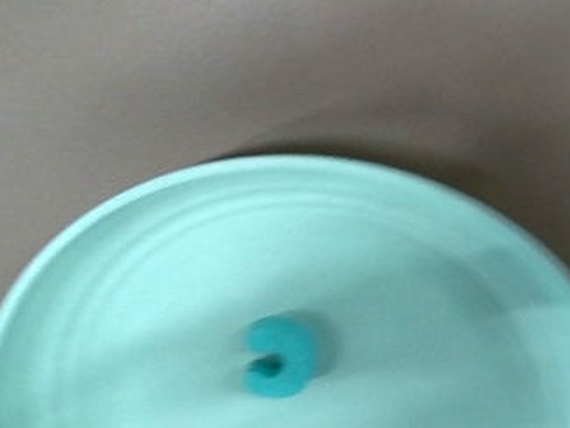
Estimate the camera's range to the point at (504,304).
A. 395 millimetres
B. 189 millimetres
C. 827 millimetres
B.
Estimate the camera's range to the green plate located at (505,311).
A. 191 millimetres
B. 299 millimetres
A.
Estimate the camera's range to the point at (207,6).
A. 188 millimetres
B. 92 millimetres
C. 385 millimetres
A.
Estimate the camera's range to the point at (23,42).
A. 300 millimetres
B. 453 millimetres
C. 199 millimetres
C.
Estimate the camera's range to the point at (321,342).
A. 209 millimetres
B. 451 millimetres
A.
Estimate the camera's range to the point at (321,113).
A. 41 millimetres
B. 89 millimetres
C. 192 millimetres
C.
